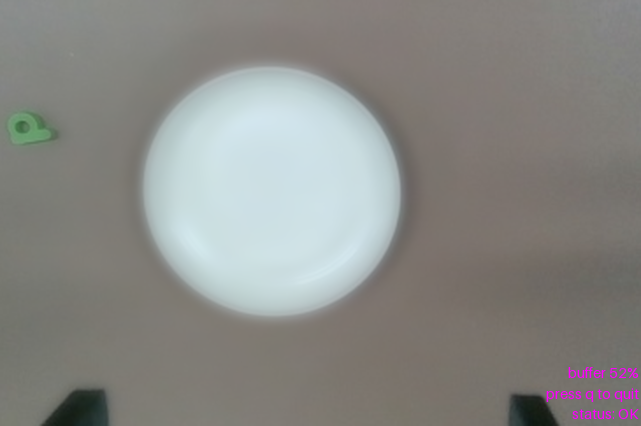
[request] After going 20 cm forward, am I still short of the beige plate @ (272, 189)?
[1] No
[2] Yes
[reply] 2
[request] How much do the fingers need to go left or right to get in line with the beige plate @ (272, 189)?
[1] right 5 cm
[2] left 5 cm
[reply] 2
